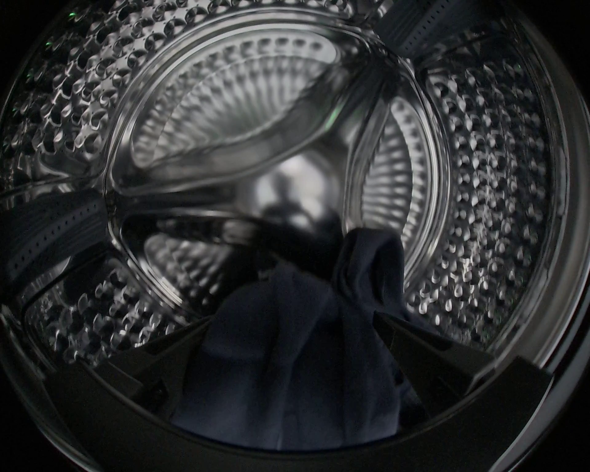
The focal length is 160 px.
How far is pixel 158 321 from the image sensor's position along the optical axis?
15.9 cm

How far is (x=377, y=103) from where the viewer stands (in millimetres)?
124

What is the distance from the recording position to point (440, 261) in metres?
0.191

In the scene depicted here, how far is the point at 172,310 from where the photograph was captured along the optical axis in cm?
18.0

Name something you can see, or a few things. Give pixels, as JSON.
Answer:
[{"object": "drum", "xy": [492, 184]}, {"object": "dark blue garment", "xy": [295, 363]}]

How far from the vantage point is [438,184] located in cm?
19.5

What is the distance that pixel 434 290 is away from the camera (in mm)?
183
